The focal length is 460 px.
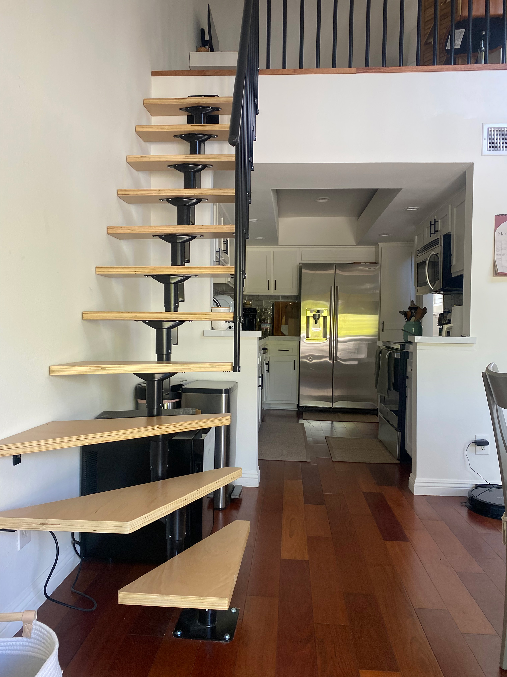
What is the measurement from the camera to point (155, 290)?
3.23m

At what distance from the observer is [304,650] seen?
1.53m

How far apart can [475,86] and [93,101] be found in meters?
2.36

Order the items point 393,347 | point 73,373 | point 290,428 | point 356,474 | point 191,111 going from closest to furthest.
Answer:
1. point 73,373
2. point 191,111
3. point 356,474
4. point 393,347
5. point 290,428

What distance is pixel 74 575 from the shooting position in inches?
78.5

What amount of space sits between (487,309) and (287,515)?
183 cm

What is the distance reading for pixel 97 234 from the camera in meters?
2.26

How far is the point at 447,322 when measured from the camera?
4379 mm

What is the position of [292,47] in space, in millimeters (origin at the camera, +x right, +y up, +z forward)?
(429, 3190, 5035)

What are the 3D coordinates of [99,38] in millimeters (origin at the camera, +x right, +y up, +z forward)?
(-757, 1474, 2258)

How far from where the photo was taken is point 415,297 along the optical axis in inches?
232

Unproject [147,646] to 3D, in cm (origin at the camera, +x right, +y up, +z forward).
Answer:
(-36, -103, 154)

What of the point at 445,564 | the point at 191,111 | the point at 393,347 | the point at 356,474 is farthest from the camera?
the point at 393,347

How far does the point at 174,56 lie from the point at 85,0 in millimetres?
1755

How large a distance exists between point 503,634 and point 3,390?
5.89 feet

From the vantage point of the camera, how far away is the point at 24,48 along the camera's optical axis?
162 cm

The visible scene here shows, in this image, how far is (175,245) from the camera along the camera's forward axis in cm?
225

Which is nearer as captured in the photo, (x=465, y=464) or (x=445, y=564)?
(x=445, y=564)

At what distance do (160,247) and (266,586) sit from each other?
2.22 meters

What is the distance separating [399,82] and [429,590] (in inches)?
115

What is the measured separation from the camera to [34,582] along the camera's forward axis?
1.74m

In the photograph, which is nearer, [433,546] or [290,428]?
[433,546]
